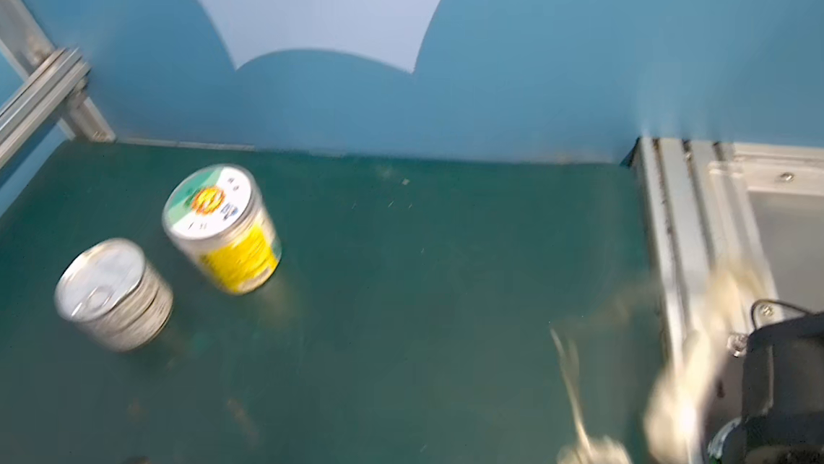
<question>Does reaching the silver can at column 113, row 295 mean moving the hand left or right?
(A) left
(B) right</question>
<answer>A</answer>
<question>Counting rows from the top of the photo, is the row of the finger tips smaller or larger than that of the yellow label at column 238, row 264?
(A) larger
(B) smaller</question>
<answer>A</answer>
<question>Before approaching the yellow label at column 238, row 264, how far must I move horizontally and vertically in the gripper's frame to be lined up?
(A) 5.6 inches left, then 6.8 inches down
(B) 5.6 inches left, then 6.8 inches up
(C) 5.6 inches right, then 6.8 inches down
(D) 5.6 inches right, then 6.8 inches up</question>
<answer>A</answer>
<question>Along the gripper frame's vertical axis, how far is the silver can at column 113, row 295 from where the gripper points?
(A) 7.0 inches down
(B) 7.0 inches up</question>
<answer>A</answer>
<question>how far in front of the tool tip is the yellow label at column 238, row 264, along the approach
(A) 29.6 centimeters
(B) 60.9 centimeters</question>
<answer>A</answer>
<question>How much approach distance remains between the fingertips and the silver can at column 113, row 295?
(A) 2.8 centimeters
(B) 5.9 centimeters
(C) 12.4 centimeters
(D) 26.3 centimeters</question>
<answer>D</answer>
